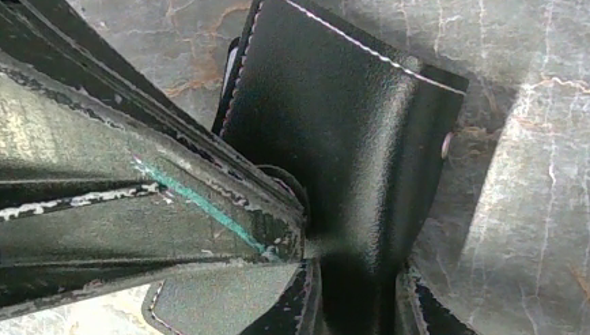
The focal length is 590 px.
[INFO] depth at the spot at 210,18: 18.5 centimetres.
[INFO] the spot at 460,234 distance from viewpoint: 14.3 centimetres.
[INFO] 3D distance between the spot at 125,224 and the spot at 460,234: 7.9 centimetres.
[INFO] depth to the spot at 533,288: 13.3 centimetres.
[INFO] Euclidean the spot at 210,18–the spot at 98,256: 8.2 centimetres.
